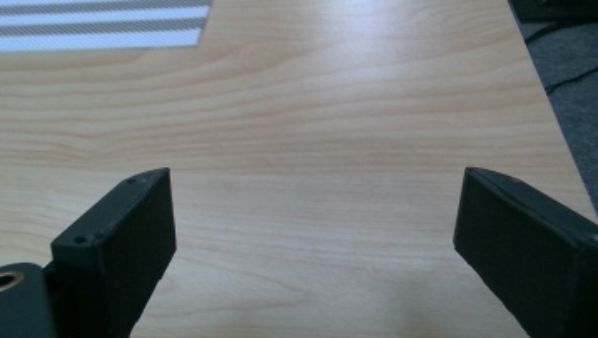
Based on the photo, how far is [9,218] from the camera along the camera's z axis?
150mm

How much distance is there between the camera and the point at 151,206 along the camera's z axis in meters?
0.079

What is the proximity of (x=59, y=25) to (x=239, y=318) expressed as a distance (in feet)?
0.720

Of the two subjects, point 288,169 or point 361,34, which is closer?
point 288,169

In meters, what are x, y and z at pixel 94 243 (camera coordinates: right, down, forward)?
(-0.035, 0.013, 0.061)

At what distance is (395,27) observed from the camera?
20.1 cm

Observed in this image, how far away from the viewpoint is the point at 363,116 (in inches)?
6.62

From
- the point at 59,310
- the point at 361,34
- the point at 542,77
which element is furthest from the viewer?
the point at 542,77

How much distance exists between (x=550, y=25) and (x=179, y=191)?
5.003 ft

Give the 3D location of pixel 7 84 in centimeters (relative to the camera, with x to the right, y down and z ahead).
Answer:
(-16.5, -4.8, 19.7)

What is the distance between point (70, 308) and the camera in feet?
0.206

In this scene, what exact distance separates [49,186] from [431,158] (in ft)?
0.553

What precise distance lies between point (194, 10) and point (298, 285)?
18.0 cm

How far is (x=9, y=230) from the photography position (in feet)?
0.482

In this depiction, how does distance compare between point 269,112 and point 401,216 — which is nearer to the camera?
point 401,216

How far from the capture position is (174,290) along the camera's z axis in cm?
13.0

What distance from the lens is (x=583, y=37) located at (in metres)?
1.224

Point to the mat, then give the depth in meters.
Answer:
(74,7), 0.233 meters
